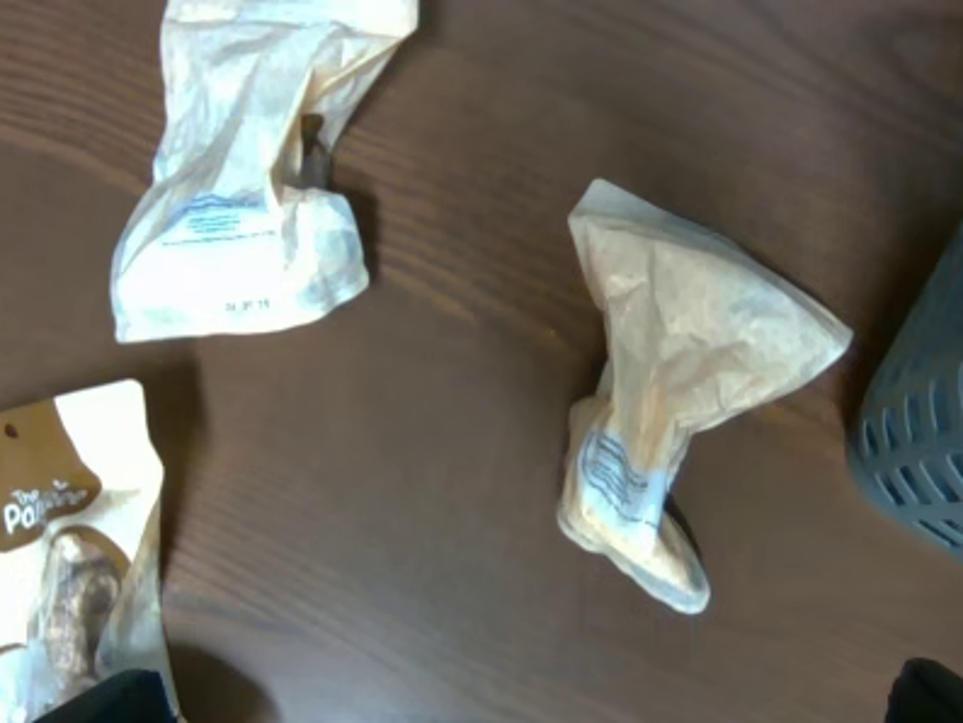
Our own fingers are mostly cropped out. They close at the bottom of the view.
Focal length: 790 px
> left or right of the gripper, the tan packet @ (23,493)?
left
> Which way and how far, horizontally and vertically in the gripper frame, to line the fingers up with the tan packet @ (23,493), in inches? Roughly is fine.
left 9 in, then down 5 in
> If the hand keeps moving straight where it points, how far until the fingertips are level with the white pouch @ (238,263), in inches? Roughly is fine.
roughly 12 in
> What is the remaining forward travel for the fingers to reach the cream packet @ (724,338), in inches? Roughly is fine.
roughly 12 in
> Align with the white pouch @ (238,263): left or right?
left
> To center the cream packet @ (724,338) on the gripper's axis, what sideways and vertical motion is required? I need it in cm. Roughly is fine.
right 12 cm, then down 5 cm
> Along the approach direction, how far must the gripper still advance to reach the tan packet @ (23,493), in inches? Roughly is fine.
roughly 10 in
